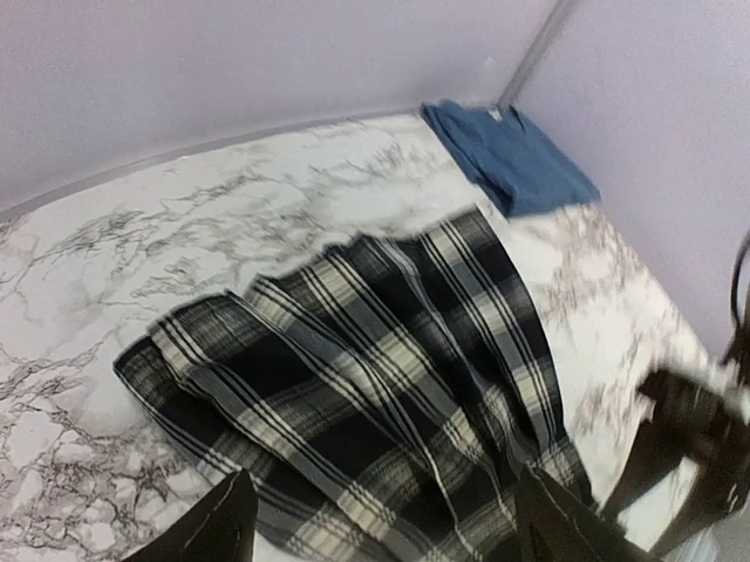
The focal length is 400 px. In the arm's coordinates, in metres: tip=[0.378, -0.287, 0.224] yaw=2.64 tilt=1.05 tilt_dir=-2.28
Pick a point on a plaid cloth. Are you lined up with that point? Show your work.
Plaid cloth: pixel (379, 383)
Where the gripper would land if it went straight down: (299, 508)
Error right in the image ≈ 0.042 m
Error up in the image ≈ 0.081 m
Image right, in the arm's axes = (cos(yaw), sin(yaw)) = (cos(2.64), sin(2.64)) = (-0.877, 0.481)
Image up, in the arm's axes = (-sin(yaw), cos(yaw)) = (-0.481, -0.877)
Move = error right × image right + error up × image up = 0.042 × (-0.877, 0.481) + 0.081 × (-0.481, -0.877) = (-0.076, -0.051) m
Goal = tip + move = (0.378, -0.287) + (-0.076, -0.051) = (0.302, -0.338) m
Distance to move = √((-0.076)² + (-0.051)²) = 0.092 m
Lined up (within 0.02 m)? 0.092 ≥ 0.02, so no
